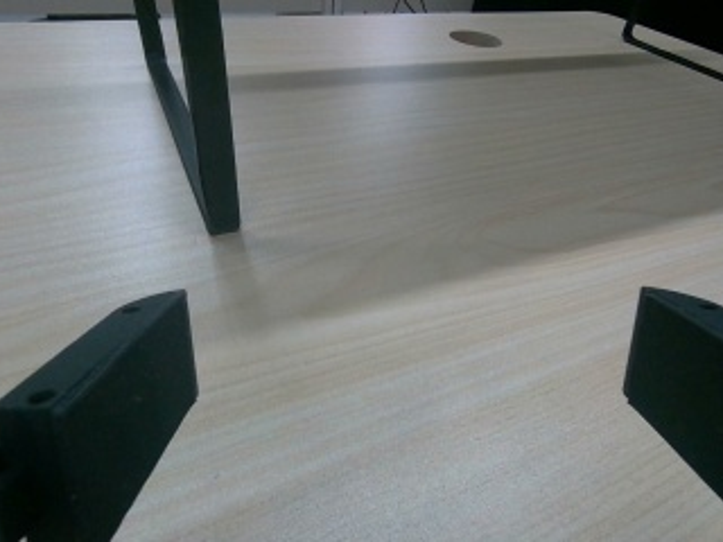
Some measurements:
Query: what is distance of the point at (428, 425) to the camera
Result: Roughly 0.166 m.
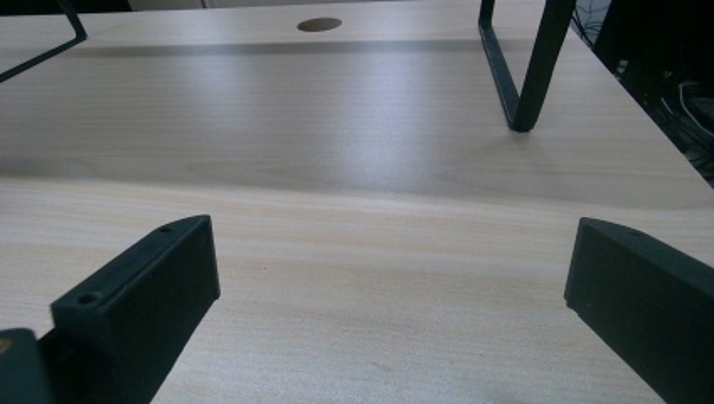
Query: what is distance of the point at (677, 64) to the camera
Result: Roughly 1.076 m.
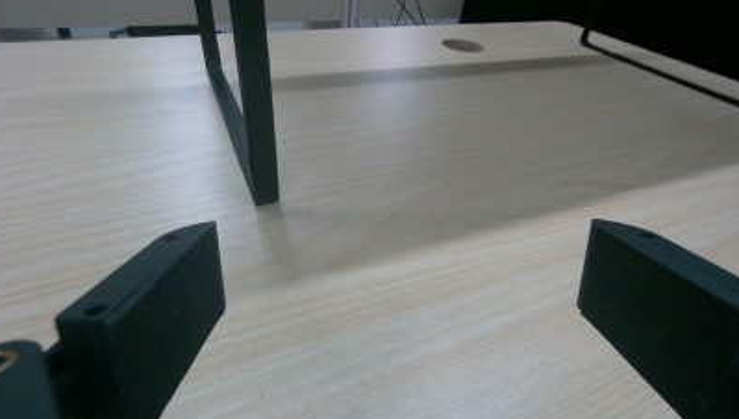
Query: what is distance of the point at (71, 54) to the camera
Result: Roughly 0.401 m.
